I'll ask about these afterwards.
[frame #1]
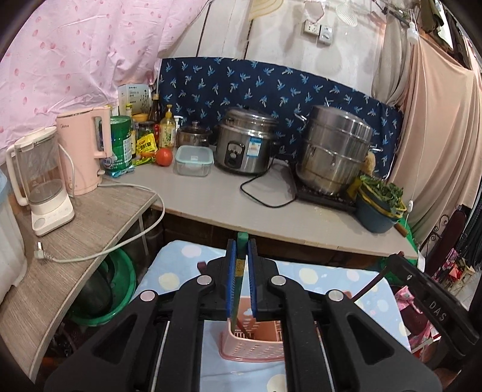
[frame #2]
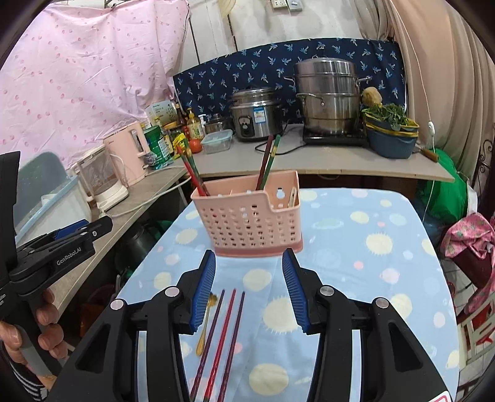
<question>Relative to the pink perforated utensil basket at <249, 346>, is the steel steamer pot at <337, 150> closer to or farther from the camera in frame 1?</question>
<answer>farther</answer>
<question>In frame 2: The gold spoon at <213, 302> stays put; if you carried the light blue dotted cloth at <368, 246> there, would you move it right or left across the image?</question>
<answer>left</answer>
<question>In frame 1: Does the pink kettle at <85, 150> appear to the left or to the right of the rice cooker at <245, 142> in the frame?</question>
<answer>left</answer>
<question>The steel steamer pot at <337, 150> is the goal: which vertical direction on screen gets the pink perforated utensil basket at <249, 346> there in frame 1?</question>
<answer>up</answer>
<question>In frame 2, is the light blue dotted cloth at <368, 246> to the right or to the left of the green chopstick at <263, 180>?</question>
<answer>right</answer>
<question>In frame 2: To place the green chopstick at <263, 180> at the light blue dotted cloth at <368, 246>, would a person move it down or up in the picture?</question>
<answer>down</answer>
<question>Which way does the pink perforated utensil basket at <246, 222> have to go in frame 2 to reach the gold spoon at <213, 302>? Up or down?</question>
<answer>down</answer>
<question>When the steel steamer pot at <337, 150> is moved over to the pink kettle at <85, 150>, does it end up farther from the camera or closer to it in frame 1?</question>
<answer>closer</answer>
